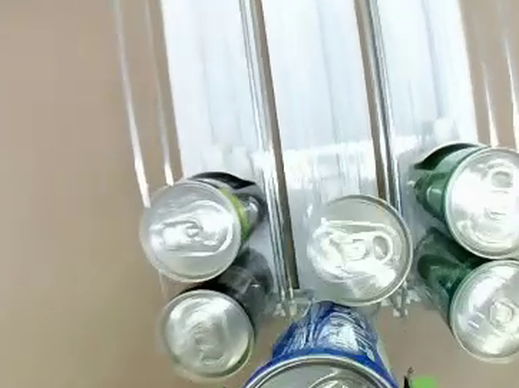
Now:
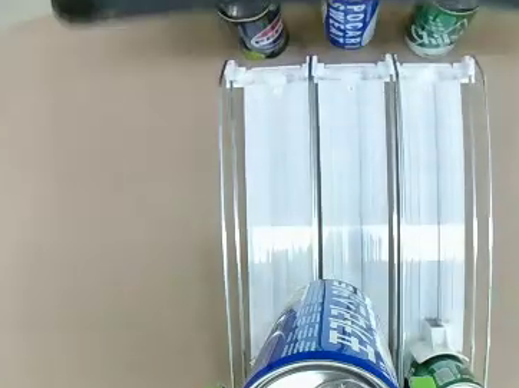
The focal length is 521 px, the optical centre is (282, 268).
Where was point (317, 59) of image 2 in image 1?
out of view
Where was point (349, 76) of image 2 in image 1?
out of view
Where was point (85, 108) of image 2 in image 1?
out of view
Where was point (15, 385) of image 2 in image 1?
out of view
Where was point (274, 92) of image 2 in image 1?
out of view
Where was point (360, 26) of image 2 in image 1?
out of view
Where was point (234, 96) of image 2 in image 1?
out of view
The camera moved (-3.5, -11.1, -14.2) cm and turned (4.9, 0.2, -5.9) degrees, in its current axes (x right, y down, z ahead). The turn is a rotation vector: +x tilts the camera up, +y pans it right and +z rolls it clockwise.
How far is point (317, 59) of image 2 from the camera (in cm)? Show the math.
Same point in image 1: out of view, so can't triangulate
Depth ≈ 48.1 cm
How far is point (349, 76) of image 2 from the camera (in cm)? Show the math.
Same point in image 1: out of view, so can't triangulate
Depth ≈ 47.7 cm
